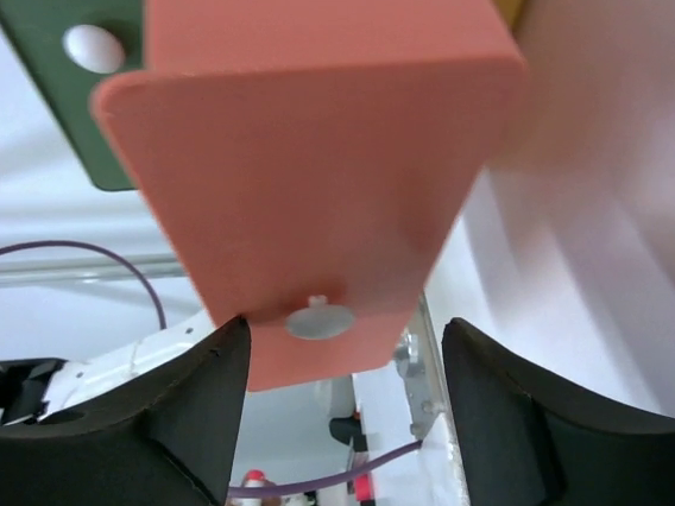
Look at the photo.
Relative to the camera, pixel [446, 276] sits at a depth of 34 cm.
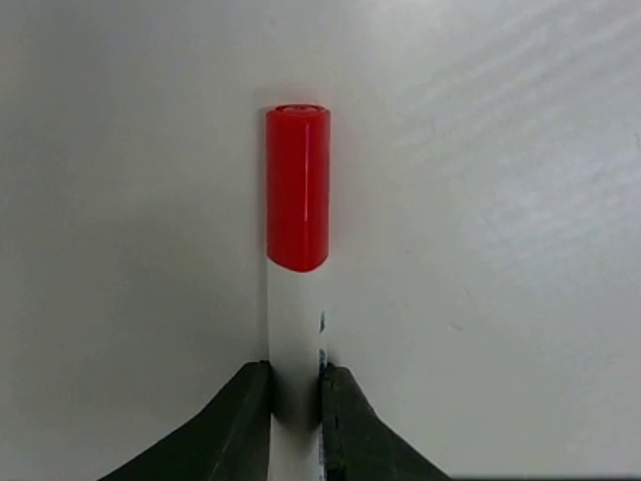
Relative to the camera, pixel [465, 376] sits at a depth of 15 cm.
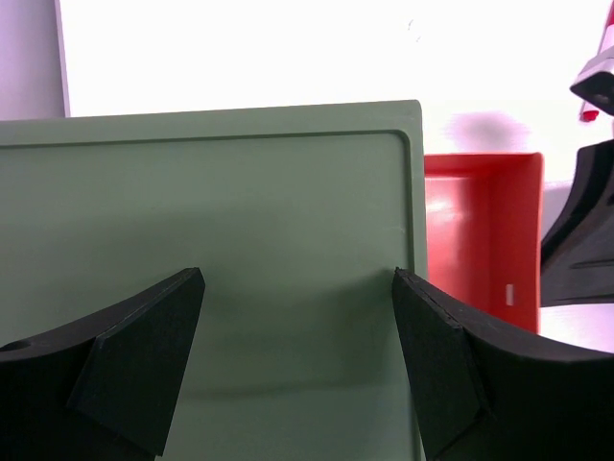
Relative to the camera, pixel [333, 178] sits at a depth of 15 cm.
